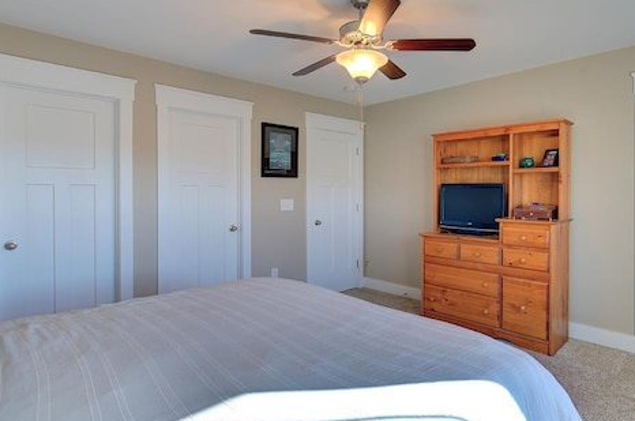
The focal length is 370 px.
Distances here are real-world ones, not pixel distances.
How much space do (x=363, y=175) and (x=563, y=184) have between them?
2.50 metres

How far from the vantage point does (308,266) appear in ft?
14.6

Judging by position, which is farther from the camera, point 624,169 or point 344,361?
point 624,169

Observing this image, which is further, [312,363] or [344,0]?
[344,0]

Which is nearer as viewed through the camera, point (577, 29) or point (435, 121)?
point (577, 29)

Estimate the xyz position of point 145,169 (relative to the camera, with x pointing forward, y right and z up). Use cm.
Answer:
(335, -149, 37)

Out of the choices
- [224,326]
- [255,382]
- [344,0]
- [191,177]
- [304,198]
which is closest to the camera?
[255,382]

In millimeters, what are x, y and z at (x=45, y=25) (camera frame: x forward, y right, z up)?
(2725, -1901, 1316)

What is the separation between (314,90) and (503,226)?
2529 mm

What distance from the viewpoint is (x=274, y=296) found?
209 cm

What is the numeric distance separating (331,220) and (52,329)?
3.27 m

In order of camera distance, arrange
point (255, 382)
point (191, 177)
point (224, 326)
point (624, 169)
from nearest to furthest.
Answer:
point (255, 382)
point (224, 326)
point (624, 169)
point (191, 177)

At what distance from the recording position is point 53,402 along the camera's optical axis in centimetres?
114

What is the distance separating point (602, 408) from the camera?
2091 millimetres

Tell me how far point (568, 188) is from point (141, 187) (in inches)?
149

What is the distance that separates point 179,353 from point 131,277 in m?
2.15

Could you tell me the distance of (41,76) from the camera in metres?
2.86

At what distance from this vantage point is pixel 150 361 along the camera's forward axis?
1359 millimetres

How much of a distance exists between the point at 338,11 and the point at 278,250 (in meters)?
2.61

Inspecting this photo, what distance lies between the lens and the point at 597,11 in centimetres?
218

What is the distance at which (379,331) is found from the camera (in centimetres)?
152

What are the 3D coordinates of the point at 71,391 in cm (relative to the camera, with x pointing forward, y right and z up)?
(119, -72, -54)

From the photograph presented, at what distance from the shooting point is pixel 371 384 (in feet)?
3.72
